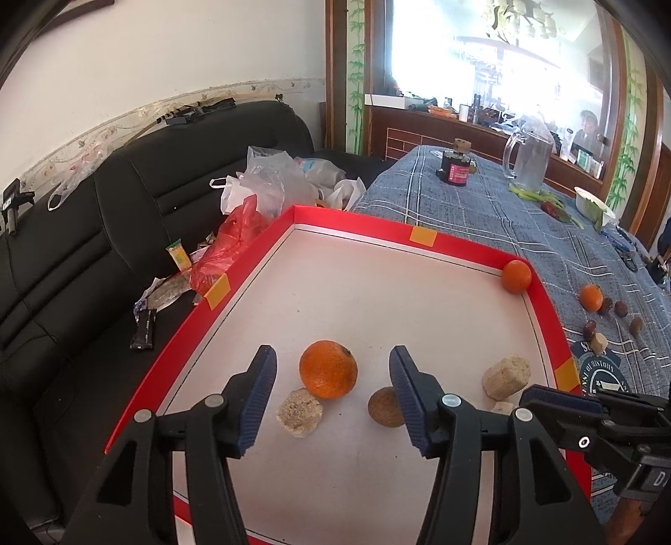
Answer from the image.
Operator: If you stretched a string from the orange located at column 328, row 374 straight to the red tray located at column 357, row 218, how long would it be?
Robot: About 172 mm.
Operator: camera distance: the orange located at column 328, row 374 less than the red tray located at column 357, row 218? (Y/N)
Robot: Y.
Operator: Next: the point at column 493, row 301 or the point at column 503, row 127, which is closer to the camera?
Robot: The point at column 493, row 301.
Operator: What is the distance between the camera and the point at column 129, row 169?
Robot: About 584 mm.
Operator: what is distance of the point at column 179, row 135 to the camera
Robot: About 705 mm.
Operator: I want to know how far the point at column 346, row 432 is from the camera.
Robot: About 120 mm.
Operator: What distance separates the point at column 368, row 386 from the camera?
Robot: About 142 mm.
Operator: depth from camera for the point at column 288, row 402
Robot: About 116 mm.
